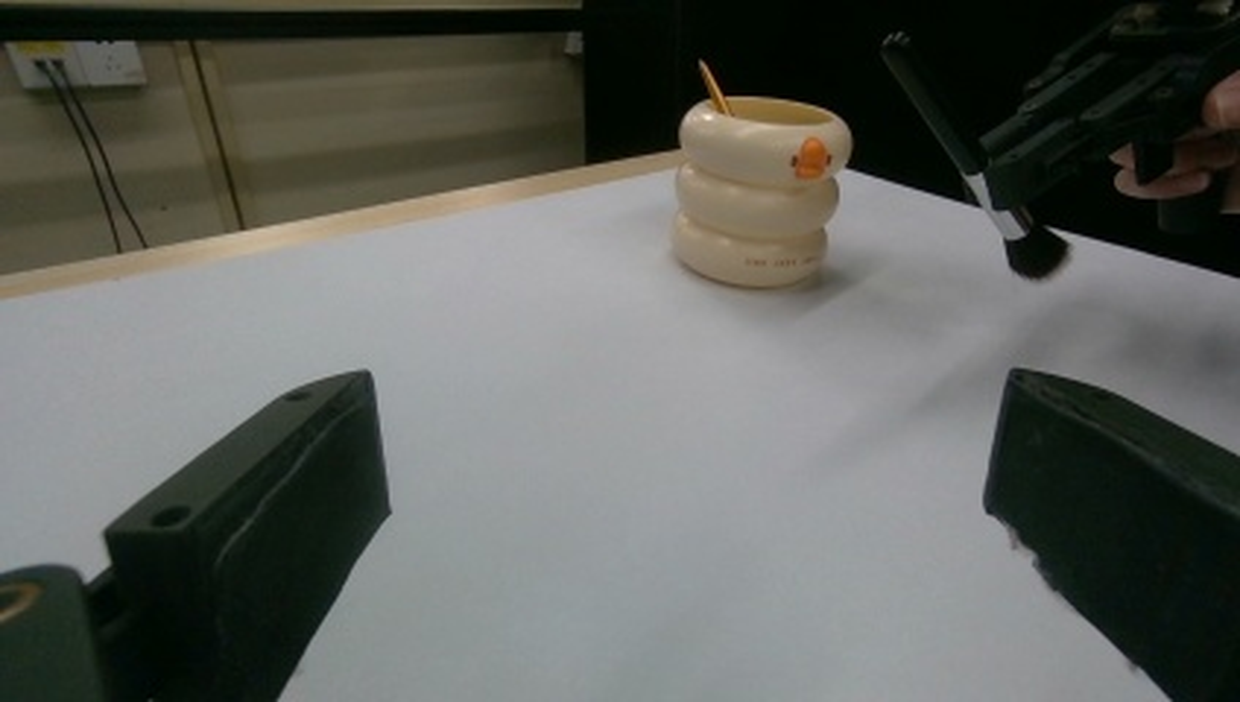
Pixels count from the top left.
farther from viewpoint the brush vs the holder: the holder
the holder physical width: 9.5 centimetres
the brush @ (966, 144) ↔ the holder @ (761, 188) distance: 11.8 centimetres
